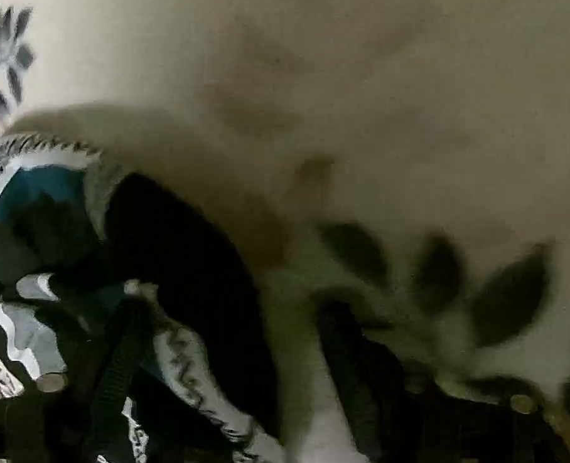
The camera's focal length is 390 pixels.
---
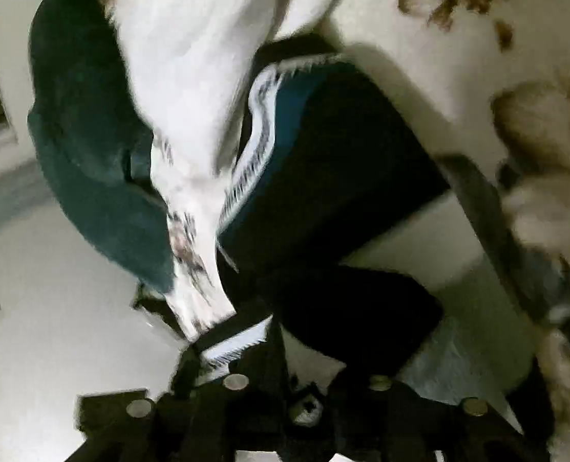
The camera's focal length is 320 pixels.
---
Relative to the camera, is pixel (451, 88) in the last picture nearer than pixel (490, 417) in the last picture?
no
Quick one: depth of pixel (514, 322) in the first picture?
around 8.4 centimetres
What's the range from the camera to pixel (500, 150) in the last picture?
around 14.4 centimetres
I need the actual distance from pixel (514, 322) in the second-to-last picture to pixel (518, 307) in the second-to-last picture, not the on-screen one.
around 0.5 centimetres
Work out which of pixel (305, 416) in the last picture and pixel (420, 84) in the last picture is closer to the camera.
pixel (305, 416) in the last picture
